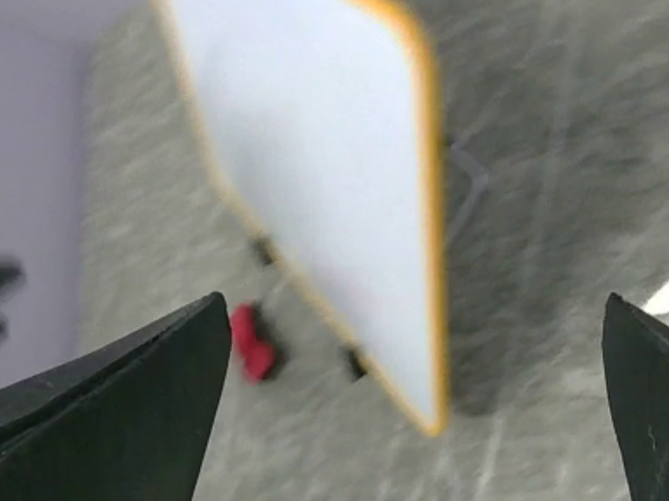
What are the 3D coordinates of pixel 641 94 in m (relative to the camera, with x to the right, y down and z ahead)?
(0.178, -0.091, 0.375)

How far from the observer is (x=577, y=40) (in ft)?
1.350

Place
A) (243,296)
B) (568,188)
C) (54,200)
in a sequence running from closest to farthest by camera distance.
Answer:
(568,188), (243,296), (54,200)

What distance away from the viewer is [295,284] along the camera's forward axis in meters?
0.585

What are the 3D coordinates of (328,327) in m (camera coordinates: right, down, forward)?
(-0.004, 0.061, 0.554)

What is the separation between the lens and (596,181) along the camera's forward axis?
39.1cm

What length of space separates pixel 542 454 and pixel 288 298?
0.887 feet

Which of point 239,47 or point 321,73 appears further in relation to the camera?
point 239,47

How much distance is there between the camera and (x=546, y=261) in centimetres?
41.2

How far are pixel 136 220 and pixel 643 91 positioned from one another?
0.609 meters

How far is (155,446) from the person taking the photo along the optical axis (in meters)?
0.118

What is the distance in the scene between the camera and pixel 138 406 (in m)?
0.112

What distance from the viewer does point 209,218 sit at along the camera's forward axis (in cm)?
70.9

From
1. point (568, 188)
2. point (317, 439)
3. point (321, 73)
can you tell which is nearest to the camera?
point (321, 73)

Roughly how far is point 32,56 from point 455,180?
2.395ft

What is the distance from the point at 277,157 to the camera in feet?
1.501

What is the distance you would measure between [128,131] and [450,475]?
2.003 feet

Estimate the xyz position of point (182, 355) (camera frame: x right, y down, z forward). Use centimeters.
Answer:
(-2.7, 1.9, 12.8)

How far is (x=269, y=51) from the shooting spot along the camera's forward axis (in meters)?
0.385

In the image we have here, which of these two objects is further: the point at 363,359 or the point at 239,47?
the point at 363,359

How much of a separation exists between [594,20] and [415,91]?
210 millimetres

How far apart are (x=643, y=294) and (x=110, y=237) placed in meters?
0.675
